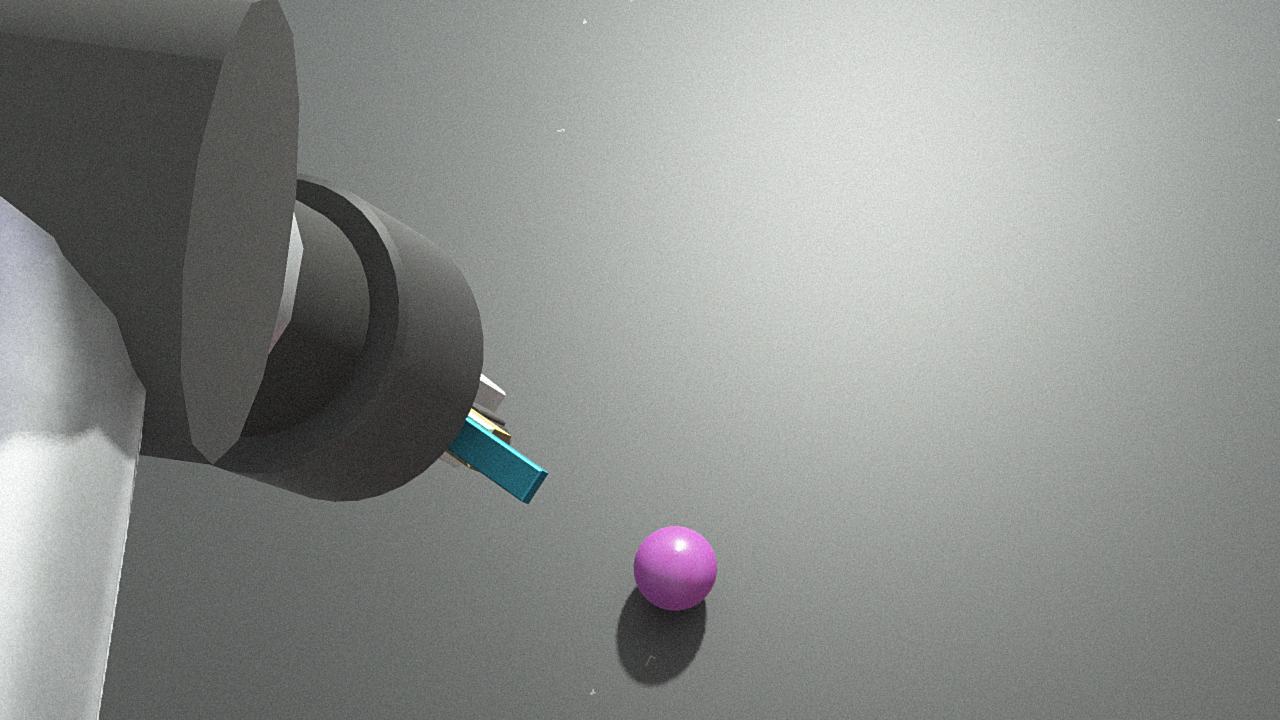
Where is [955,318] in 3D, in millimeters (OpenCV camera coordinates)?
(114, -15, 946)

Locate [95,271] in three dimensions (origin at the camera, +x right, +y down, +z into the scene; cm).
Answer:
(-10.5, -1.7, 50.6)

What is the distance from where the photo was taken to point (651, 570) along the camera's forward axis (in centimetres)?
87.5

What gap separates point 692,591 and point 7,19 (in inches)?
16.14

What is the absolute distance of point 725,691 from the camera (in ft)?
2.893

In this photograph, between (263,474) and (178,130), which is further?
(263,474)

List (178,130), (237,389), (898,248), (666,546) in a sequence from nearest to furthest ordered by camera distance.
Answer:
(178,130) < (237,389) < (666,546) < (898,248)

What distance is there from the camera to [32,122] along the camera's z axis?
0.507m

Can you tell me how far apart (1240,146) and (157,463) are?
41.6cm

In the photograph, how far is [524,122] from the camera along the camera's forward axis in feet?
3.227

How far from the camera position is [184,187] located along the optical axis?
0.504 m

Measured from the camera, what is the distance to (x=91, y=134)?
1.660 feet

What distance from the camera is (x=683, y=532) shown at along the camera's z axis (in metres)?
0.881

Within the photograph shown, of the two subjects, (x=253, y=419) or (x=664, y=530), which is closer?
(x=253, y=419)

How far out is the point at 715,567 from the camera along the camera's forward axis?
0.882 m

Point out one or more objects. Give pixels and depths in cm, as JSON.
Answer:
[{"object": "ball", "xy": [675, 568], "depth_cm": 87.2}]

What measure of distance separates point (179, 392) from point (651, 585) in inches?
14.85

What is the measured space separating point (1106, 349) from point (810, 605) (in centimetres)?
14.7
